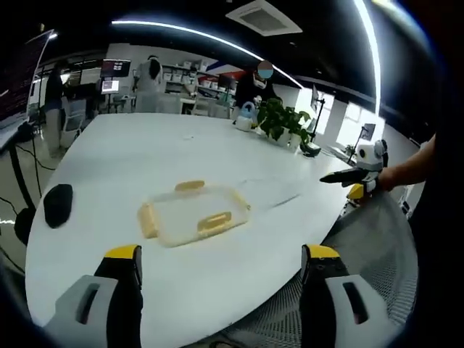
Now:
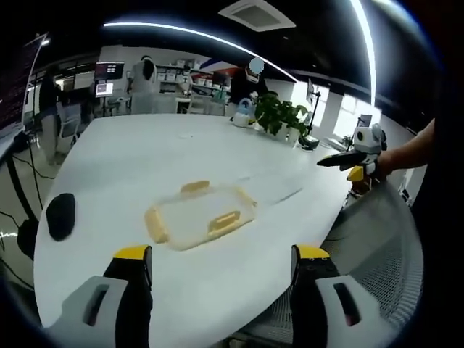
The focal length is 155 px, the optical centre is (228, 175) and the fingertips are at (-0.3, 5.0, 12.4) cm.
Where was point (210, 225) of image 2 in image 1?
[200, 224]
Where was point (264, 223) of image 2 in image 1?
[257, 226]
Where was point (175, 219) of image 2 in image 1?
[167, 216]
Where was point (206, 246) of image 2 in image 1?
[196, 245]
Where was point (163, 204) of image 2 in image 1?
[157, 201]
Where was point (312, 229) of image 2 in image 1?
[307, 236]
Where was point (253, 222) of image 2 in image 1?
[246, 225]
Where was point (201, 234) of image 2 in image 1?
[192, 232]
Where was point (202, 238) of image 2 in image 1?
[192, 236]
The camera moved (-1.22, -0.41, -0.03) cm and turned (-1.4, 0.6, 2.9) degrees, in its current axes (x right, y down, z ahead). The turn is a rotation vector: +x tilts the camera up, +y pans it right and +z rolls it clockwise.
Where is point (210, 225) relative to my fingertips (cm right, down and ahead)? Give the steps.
Same point in image 1: (200, 224)
Lens distortion: small
With the camera's turn undone = (200, 224) rotated by (1.4, -0.6, -2.9) degrees = (201, 221)
Shift in x = 201 − 210 = -9 px, too small to triangulate
Depth ≈ 20.9 cm
Right of the camera ≈ -2.5 cm
Down from the camera ≈ 7.0 cm
Offset = (right, down, depth) − fingertips = (-2.5, 7.0, 20.9) − (-0.3, 5.0, 12.4) = (-2.2, 2.0, 8.5) cm
Would closing now pinch that exact spot? no
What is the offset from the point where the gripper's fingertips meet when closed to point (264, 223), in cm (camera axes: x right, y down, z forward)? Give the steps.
Same point in image 1: (257, 226)
Lens distortion: small
With the camera's turn undone = (257, 226) rotated by (1.4, -0.6, -2.9) degrees = (258, 220)
Shift in x = 258 − 264 = -6 px, too small to triangulate
Depth ≈ 26.7 cm
Right of the camera ≈ 6.5 cm
Down from the camera ≈ 8.9 cm
Offset = (right, down, depth) − fingertips = (6.5, 8.9, 26.7) − (-0.3, 5.0, 12.4) = (6.8, 3.9, 14.3) cm
Would closing now pinch that exact spot? no
